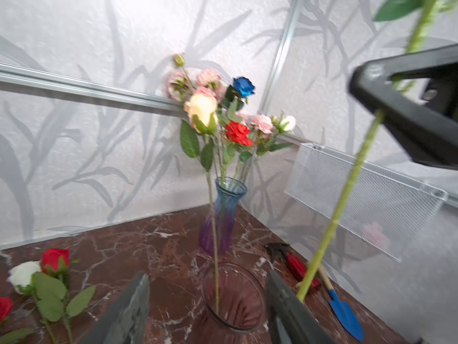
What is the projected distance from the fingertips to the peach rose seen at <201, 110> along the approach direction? Still 0.228 m.
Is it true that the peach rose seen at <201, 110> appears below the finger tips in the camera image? No.
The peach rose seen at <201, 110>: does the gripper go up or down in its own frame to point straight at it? It's up.
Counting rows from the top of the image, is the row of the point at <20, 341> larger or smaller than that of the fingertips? The row number is larger for the point at <20, 341>.
